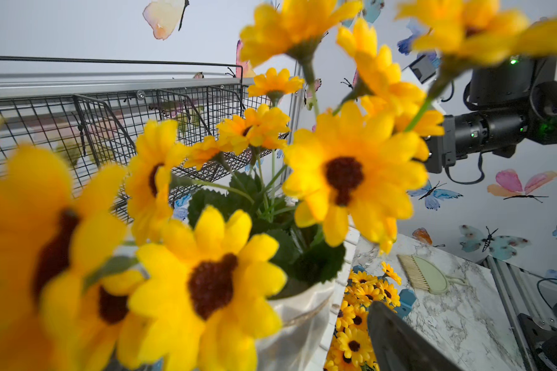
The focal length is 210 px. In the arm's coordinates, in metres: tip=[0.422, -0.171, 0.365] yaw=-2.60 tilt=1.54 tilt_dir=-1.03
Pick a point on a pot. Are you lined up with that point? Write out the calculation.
Pot: at (298, 323)
Going straight down, the gripper lands at: (260, 309)
Gap right in the image ≈ 0.019 m
Gap up in the image ≈ -0.002 m
Image right, in the arm's axes = (cos(yaw), sin(yaw)) = (cos(-2.60), sin(-2.60)) = (-0.857, -0.516)
Image up, in the arm's axes = (-sin(yaw), cos(yaw)) = (0.516, -0.857)
Move = gap right × image right + gap up × image up = 0.019 × (-0.857, -0.516) + (-0.002) × (0.516, -0.857) = (-0.017, -0.008) m
Target = tip + move = (0.422, -0.171) + (-0.017, -0.008) = (0.405, -0.179) m
Distance to move = √((-0.017)² + (-0.008)²) = 0.019 m
Lined up (within 0.02 m)? 0.019 < 0.02, so yes
